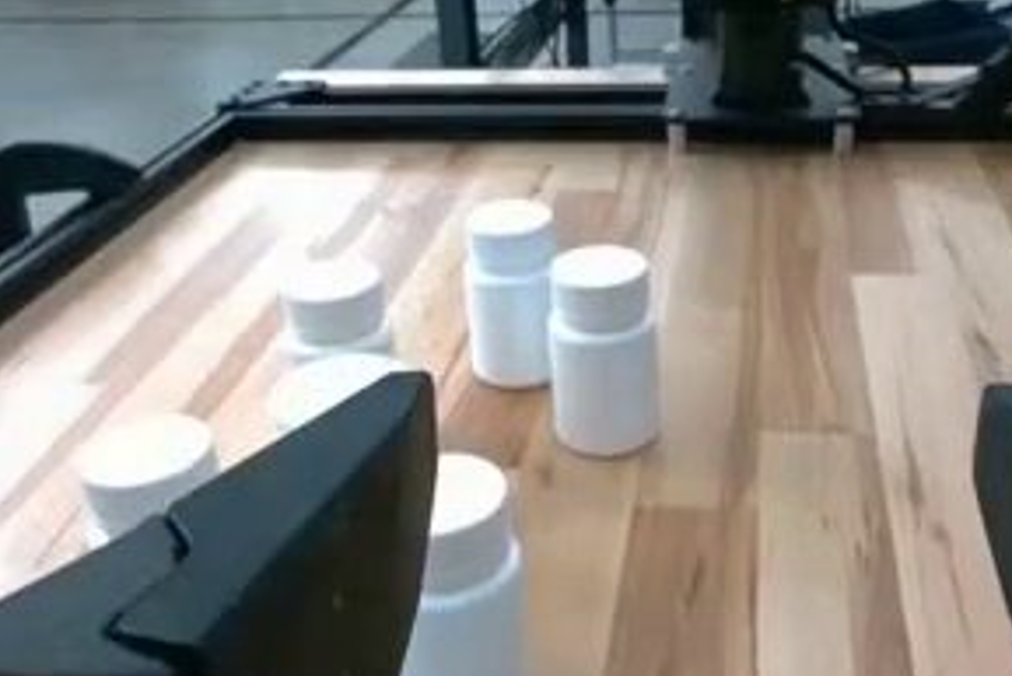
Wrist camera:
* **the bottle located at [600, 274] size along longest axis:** 8 cm
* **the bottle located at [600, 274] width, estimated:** 4 cm
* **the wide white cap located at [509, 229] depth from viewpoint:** 46 cm
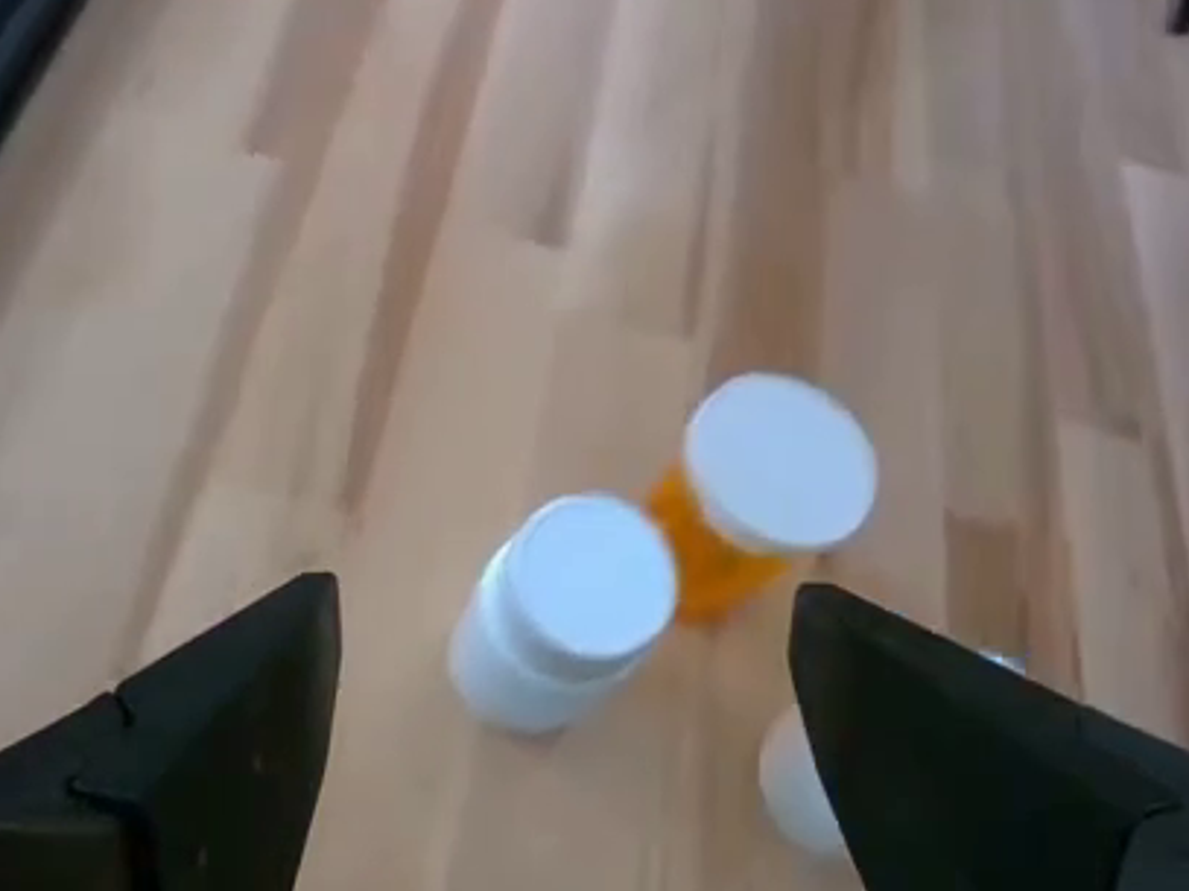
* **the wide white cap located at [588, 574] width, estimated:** 4 cm
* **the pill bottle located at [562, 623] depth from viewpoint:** 19 cm
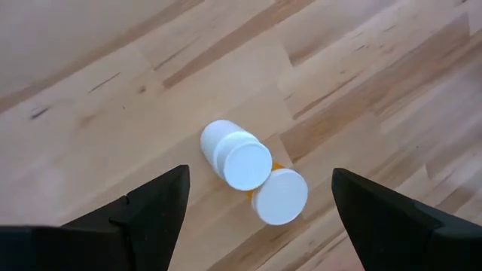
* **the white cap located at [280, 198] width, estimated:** 4 cm
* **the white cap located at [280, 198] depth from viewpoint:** 19 cm
